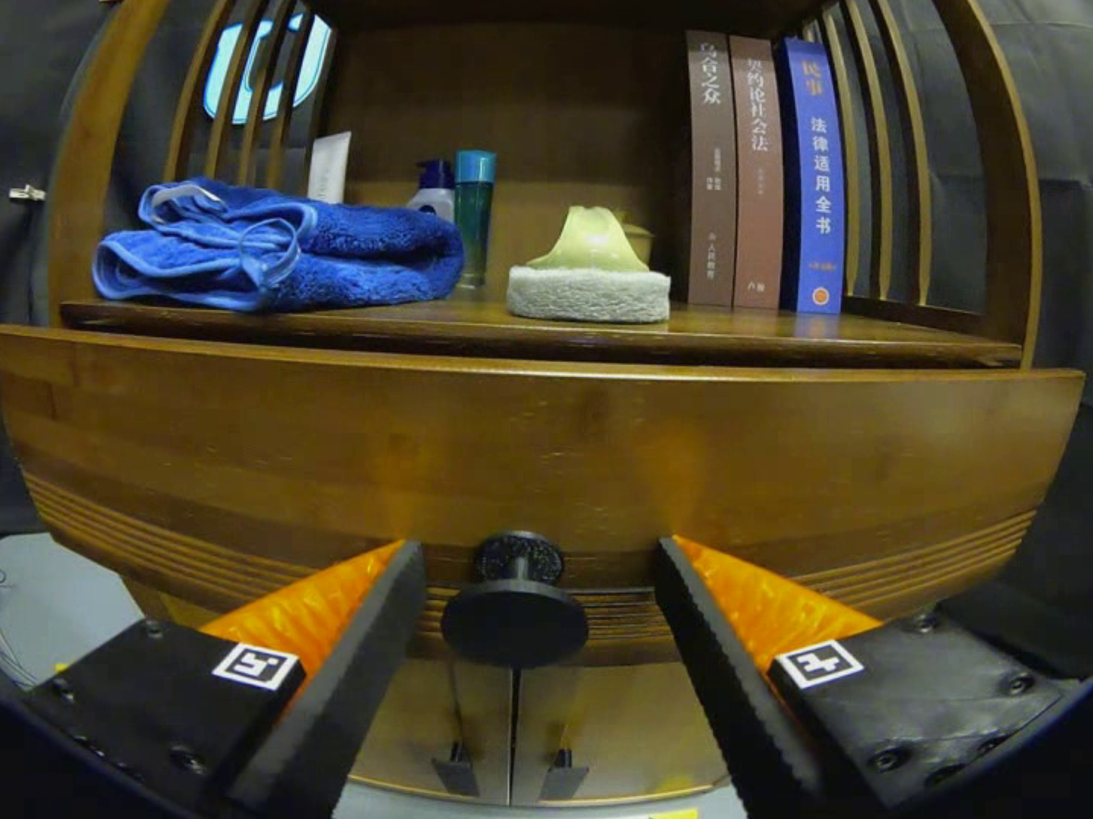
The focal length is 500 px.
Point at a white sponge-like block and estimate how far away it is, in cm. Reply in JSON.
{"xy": [592, 295], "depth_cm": 19.4}
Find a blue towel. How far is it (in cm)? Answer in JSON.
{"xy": [356, 249], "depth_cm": 22.8}
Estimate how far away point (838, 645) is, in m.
0.063
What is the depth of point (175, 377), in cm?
13.6
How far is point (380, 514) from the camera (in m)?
0.142
